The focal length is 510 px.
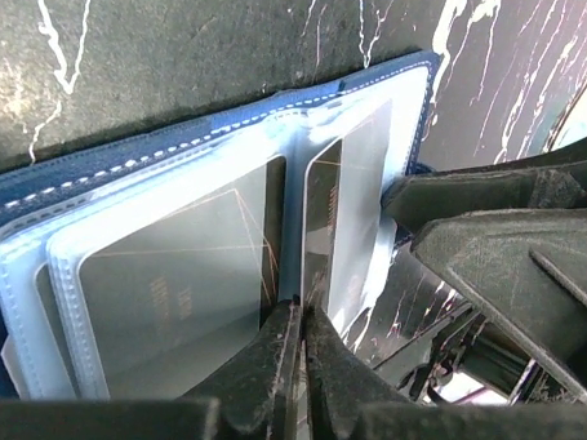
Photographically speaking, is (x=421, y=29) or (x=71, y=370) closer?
(x=71, y=370)

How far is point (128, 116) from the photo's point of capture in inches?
3.63

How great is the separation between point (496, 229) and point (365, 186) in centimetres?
4.0

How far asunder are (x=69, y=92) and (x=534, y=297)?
0.14 meters

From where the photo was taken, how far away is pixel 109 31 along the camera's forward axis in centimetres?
8.3

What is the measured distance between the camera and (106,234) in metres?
0.08

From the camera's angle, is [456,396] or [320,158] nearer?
[320,158]

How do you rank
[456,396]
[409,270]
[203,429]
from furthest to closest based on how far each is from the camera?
1. [456,396]
2. [409,270]
3. [203,429]

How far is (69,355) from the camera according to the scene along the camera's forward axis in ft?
0.29

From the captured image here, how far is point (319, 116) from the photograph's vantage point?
0.12m

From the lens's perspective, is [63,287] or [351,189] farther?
[351,189]

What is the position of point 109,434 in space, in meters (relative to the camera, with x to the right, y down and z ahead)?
(-0.012, 0.014, 0.032)

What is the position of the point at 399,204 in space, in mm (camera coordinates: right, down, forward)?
(37, -5, 176)

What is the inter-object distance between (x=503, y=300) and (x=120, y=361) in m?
0.12

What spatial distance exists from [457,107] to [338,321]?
0.11 metres

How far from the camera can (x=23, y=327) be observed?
80 millimetres

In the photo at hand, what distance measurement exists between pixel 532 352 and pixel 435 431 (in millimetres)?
142

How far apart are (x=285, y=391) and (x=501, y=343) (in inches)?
16.44

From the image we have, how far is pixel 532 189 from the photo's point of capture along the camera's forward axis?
0.18 metres

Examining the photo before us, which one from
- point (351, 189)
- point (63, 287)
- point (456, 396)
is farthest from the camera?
point (456, 396)

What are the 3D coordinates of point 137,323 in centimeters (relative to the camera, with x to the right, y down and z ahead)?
(-3.0, 2.0, 9.7)

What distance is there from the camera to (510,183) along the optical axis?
17.9cm

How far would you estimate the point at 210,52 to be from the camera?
3.97 inches
